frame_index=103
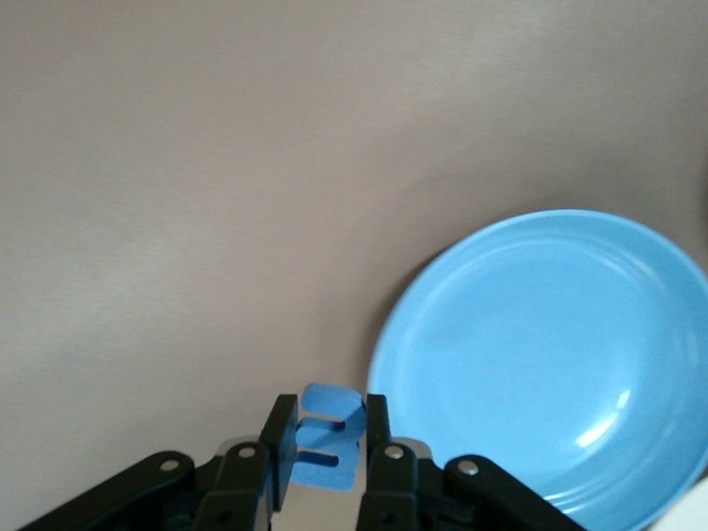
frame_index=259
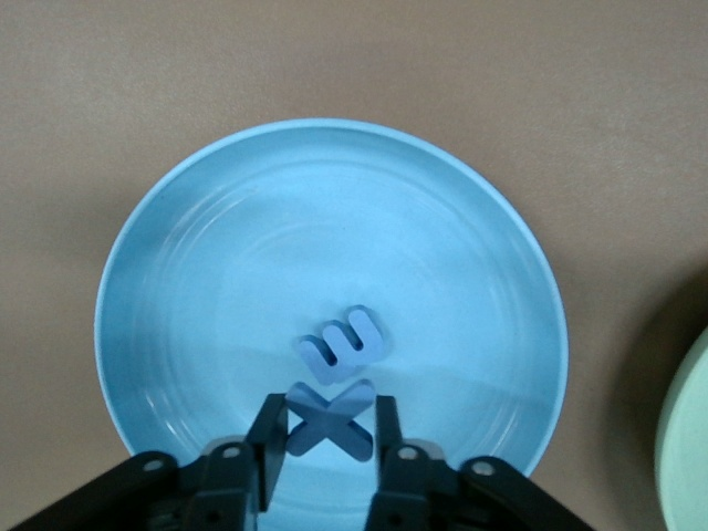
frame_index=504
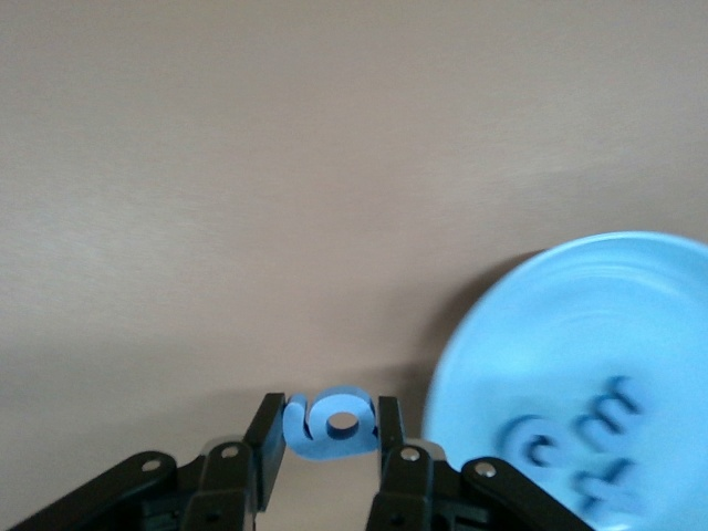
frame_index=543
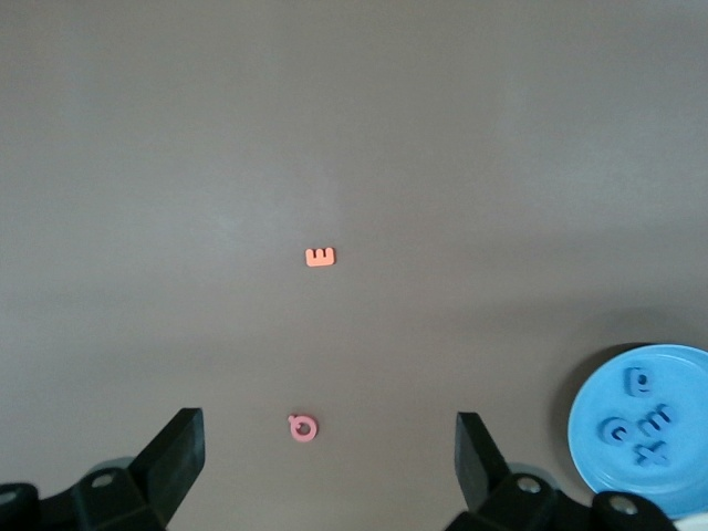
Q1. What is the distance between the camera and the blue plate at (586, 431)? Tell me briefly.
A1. The depth of the blue plate at (586, 431) is 48.5 centimeters.

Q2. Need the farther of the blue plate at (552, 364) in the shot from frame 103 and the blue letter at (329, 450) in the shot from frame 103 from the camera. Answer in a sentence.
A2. Between the blue plate at (552, 364) in the shot from frame 103 and the blue letter at (329, 450) in the shot from frame 103, the object deeper in the scene is the blue plate.

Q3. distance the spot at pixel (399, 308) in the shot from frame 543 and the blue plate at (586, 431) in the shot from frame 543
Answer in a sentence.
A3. The distance from the spot at pixel (399, 308) in the shot from frame 543 to the blue plate at (586, 431) in the shot from frame 543 is 25.5 centimeters.

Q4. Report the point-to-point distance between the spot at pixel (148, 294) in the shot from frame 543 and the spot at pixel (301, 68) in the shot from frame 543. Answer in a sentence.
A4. A string stretched from the spot at pixel (148, 294) in the shot from frame 543 to the spot at pixel (301, 68) in the shot from frame 543 would measure 33.0 centimeters.

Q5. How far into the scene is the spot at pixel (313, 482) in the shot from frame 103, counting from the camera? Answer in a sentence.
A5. The spot at pixel (313, 482) in the shot from frame 103 has a depth from the camera of 15.3 centimeters.

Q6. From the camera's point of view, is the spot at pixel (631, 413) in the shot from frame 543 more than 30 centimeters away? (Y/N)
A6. Y

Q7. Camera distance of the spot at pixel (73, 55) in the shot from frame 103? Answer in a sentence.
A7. The spot at pixel (73, 55) in the shot from frame 103 appears at a camera distance of 21.6 centimeters.

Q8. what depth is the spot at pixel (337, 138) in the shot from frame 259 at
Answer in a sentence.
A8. The distance between the camera and the spot at pixel (337, 138) in the shot from frame 259 comes out to 16.2 centimeters.

